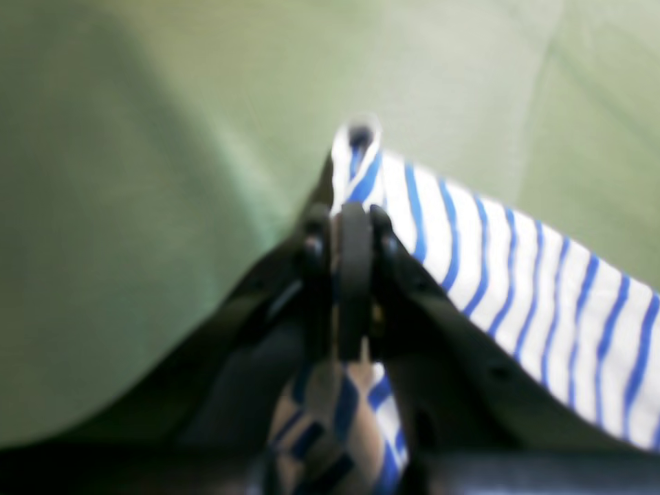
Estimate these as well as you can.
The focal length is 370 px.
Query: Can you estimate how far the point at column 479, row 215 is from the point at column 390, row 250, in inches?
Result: 4.7 inches
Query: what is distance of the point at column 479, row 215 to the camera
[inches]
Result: 7.8 inches
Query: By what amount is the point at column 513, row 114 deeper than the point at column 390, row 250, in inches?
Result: 5.1 inches
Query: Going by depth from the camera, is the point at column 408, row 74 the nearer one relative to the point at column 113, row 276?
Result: no
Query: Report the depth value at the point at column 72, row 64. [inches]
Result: 7.4 inches
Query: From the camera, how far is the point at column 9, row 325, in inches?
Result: 5.9 inches
